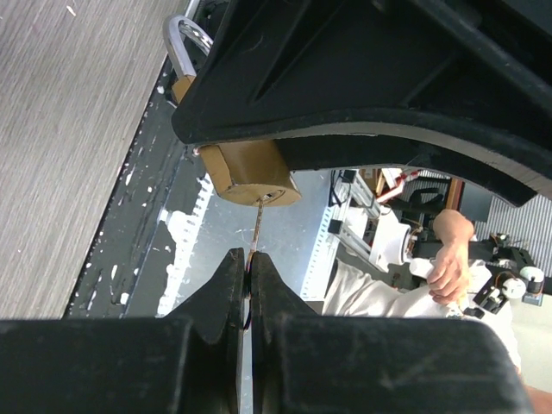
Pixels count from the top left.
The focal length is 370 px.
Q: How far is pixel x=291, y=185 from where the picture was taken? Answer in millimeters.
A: 173
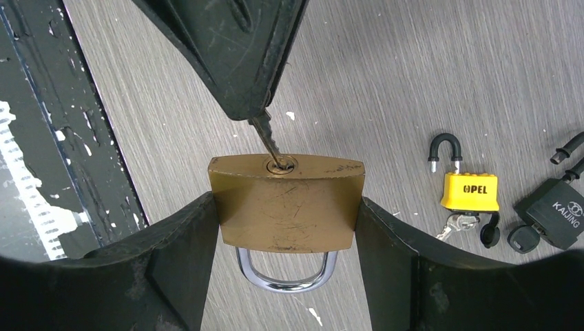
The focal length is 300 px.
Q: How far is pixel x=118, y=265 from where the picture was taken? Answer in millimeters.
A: 61
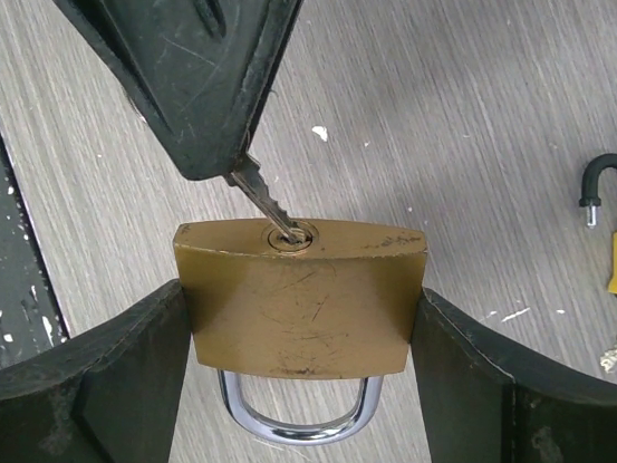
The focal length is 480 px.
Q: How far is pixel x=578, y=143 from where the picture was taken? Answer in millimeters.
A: 267
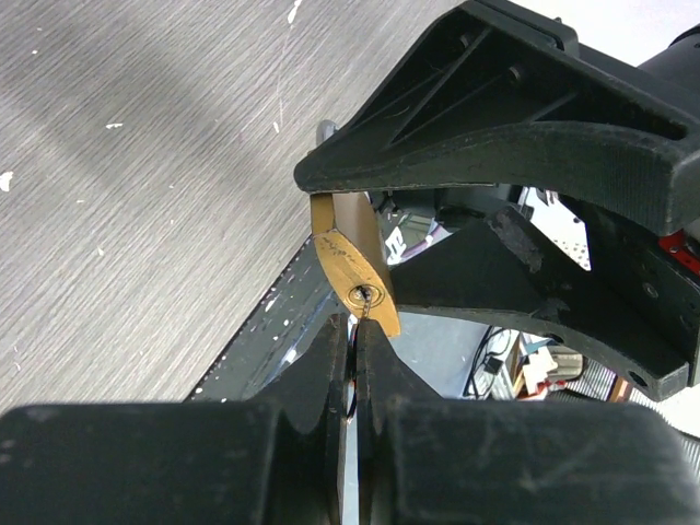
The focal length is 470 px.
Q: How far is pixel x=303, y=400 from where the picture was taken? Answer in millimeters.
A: 79
